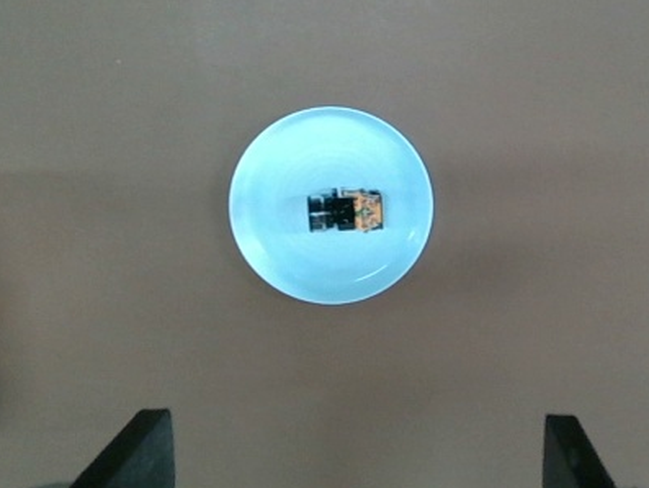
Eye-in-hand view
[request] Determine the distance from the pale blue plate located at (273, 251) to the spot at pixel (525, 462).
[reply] 35.2 centimeters
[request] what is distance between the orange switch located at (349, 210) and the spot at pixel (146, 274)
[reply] 20.4 centimeters
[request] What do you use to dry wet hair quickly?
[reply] A hair dryer.
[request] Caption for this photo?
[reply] A small black and orange component rests on a light blue plate on a plain brown surface.
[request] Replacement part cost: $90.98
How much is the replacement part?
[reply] The replacement part costs $90.98.
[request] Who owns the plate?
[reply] Can't tell from the photo.
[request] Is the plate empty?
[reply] No, there is a small object sitting on it.
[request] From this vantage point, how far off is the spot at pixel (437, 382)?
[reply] 64.8 centimeters
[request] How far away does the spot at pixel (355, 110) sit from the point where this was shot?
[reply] 56.2 centimeters
